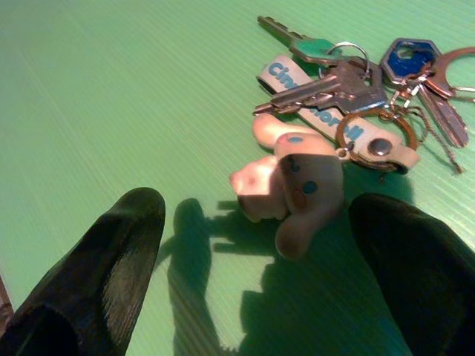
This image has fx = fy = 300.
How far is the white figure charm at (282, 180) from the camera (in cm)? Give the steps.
True span ≈ 3.9 cm
Edge pixels: (251, 220), (320, 135)
Span in pixels = √((320 − 251)² + (220 − 135)²) = 109 px
Distance from the camera = focal length × true span / span in pixels = 300 × 3.9 / 109 = 10.7 cm
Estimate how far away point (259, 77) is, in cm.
13.1
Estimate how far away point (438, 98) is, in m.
0.11
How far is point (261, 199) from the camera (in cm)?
10.7
